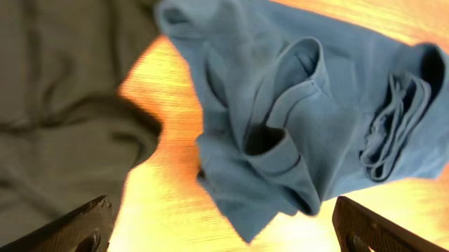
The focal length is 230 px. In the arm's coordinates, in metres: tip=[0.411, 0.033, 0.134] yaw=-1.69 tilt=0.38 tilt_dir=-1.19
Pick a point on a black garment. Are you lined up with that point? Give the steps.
Black garment: pixel (78, 136)
Where the gripper would land: (175, 121)
Gap right in the picture ≈ -0.075 m
Gap up in the picture ≈ 0.005 m, ignoring height (the point only appears below the landing spot because of the viewpoint)
Picture right, in the arm's axes = (cos(yaw), sin(yaw)) = (cos(-1.69), sin(-1.69)) = (-0.119, -0.993)
Picture up, in the arm's axes = (-sin(yaw), cos(yaw)) = (0.993, -0.119)
Move = gap right × picture right + gap up × picture up = -0.075 × (-0.119, -0.993) + 0.005 × (0.993, -0.119) = (0.014, 0.074) m
New position = tip + move = (0.411, 0.033) + (0.014, 0.074) = (0.425, 0.107) m
Length of the move = √(0.014² + 0.074²) = 0.075 m
Lined up (within 0.02 m)? 0.075 ≥ 0.02, so no
